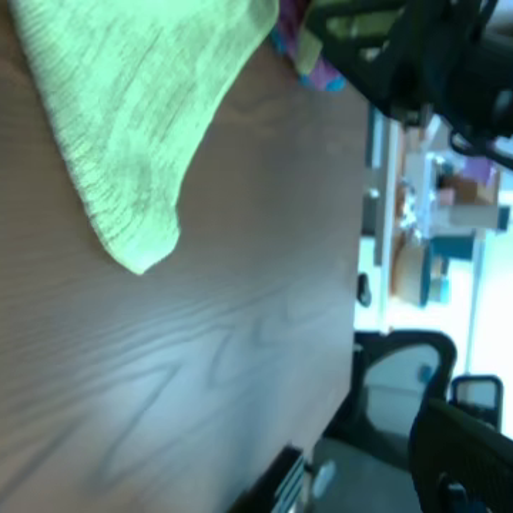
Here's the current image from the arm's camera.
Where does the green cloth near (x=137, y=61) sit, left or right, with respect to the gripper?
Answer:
Left!
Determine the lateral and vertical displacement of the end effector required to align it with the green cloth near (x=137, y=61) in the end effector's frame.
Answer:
Move the gripper 3 centimeters left and 6 centimeters up.
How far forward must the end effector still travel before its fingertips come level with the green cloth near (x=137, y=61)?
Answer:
Close to 23 centimeters.
